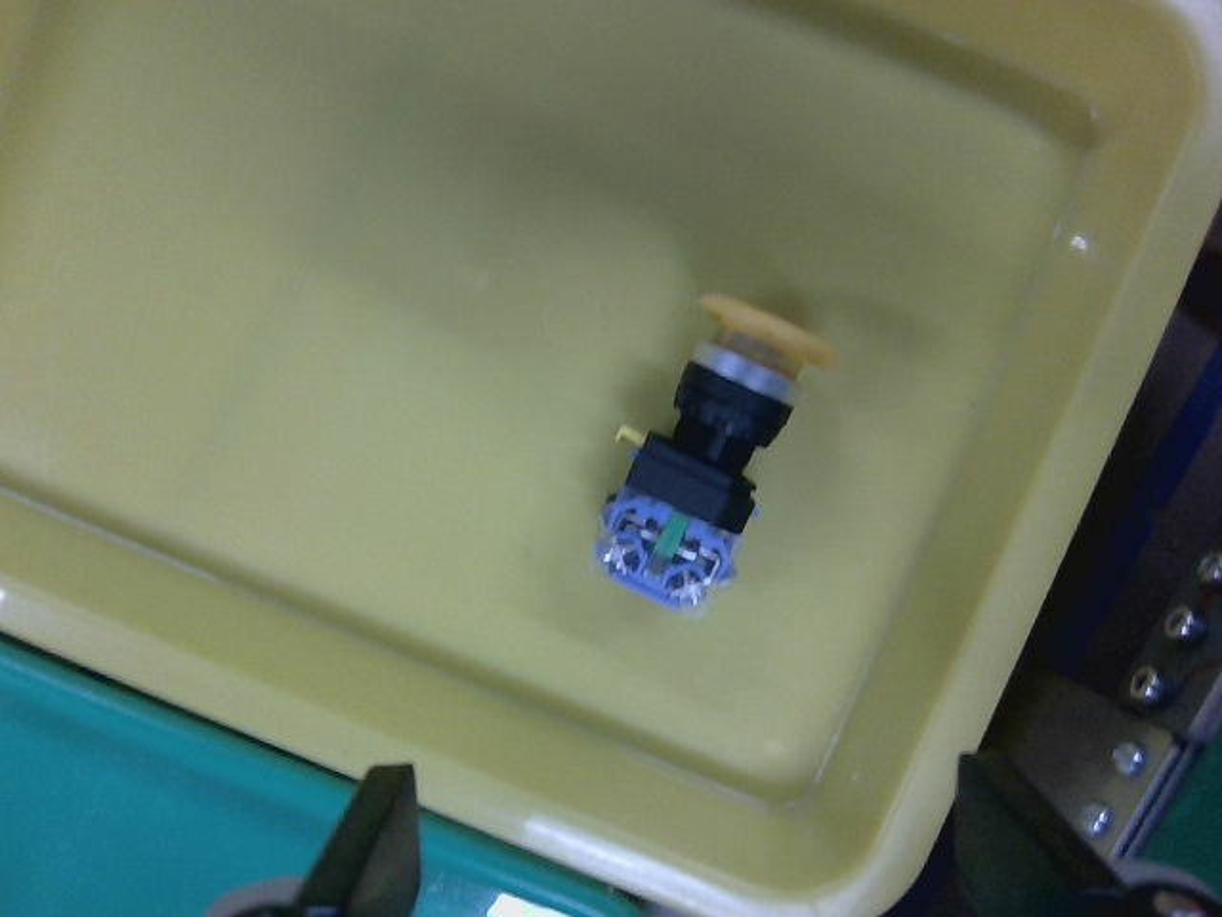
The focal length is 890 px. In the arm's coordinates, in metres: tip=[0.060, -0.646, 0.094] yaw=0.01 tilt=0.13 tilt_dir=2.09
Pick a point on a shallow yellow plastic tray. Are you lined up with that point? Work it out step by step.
Shallow yellow plastic tray: at (354, 268)
Going straight down, the gripper lands at: (678, 663)
Gap right in the picture ≈ -0.088 m
Gap up in the picture ≈ 0.112 m
Picture right, in the arm's axes = (cos(yaw), sin(yaw)) = (cos(0.01), sin(0.01)) = (1.000, 0.010)
Picture up, in the arm's axes = (-sin(yaw), cos(yaw)) = (-0.010, 1.000)
Move = gap right × picture right + gap up × picture up = -0.088 × (1.000, 0.010) + 0.112 × (-0.010, 1.000) = (-0.089, 0.111) m
New position = tip + move = (0.060, -0.646) + (-0.089, 0.111) = (-0.029, -0.535) m
Distance to move = √((-0.089)² + 0.111²) = 0.142 m
Lined up (within 0.02 m)? 0.142 ≥ 0.02, so no
